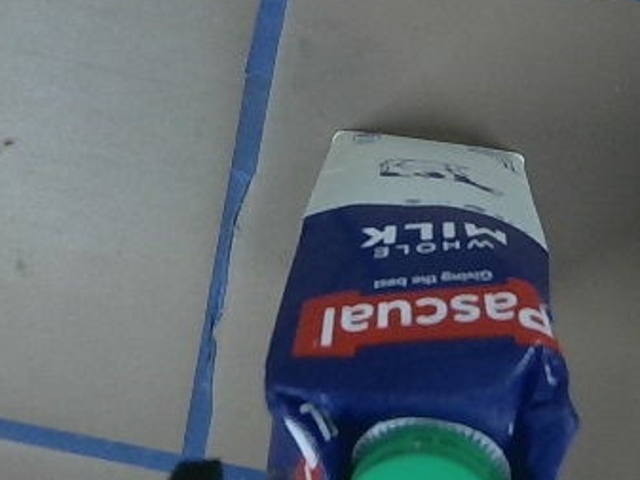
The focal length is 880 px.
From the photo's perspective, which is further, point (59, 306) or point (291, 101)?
point (59, 306)

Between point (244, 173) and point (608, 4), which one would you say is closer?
point (608, 4)

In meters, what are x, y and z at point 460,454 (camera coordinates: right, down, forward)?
(0.026, 0.040, 0.168)

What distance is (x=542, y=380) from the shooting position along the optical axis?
0.174m

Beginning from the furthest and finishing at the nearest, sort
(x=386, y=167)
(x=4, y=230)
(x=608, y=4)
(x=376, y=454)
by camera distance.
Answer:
(x=4, y=230)
(x=608, y=4)
(x=386, y=167)
(x=376, y=454)

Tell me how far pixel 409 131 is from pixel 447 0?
5.3 cm

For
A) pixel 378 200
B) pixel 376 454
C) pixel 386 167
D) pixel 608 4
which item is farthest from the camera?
pixel 608 4

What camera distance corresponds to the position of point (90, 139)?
1.173 feet

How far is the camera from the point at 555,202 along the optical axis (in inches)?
13.53

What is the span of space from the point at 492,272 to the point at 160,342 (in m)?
0.221

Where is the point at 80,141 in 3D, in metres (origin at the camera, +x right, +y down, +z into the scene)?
(-0.093, -0.039, 0.358)

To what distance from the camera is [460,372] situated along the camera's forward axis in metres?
0.175

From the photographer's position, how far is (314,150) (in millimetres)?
348

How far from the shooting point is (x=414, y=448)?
16.9 centimetres

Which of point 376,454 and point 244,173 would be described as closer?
point 376,454

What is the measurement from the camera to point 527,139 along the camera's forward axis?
0.336 m

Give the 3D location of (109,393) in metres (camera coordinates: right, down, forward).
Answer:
(-0.089, 0.065, 0.397)

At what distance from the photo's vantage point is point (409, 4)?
323mm

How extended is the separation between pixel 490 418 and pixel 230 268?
0.687 ft

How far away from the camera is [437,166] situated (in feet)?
0.931

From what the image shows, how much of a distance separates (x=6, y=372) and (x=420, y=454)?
27.8cm

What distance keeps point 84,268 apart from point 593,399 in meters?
0.219

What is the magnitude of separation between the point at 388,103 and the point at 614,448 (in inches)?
7.07
